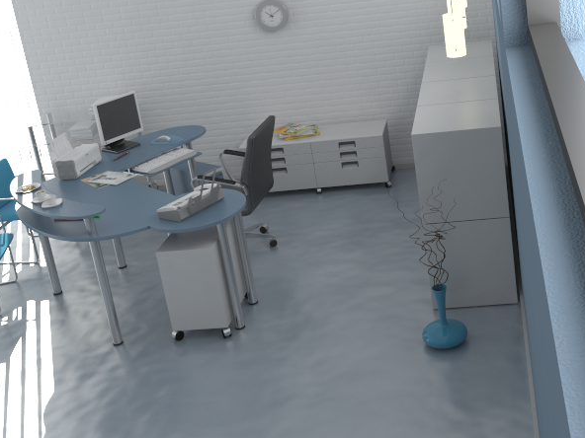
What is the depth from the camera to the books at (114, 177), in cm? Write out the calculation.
Edge pixels: (85, 179), (133, 177)
True size across the line of sight: about 33.4 cm
Apparent size = sqrt((133 - 85)^2 + (179 - 177)^2) = 48 px
Focal length: about 880 px
Depth = focal length * true size / apparent size = 880 * 33.4 / 48 = 612.3 cm
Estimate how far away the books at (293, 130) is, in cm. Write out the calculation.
Edge pixels: (275, 132), (317, 125)
True size across the line of sight: about 37.0 cm
Apparent size = sqrt((317 - 275)^2 + (132 - 125)^2) = 43 px
Depth = focal length * true size / apparent size = 880 * 37.0 / 43 = 757.2 cm
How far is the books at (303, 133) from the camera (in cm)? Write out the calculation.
Edge pixels: (283, 136), (319, 130)
True size across the line of sight: about 31.0 cm
Apparent size = sqrt((319 - 283)^2 + (136 - 130)^2) = 36 px
Depth = focal length * true size / apparent size = 880 * 31.0 / 36 = 757.8 cm
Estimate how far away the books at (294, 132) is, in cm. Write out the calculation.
Edge pixels: (276, 133), (317, 125)
True size across the line of sight: about 35.8 cm
Apparent size = sqrt((317 - 276)^2 + (133 - 125)^2) = 42 px
Depth = focal length * true size / apparent size = 880 * 35.8 / 42 = 750.1 cm
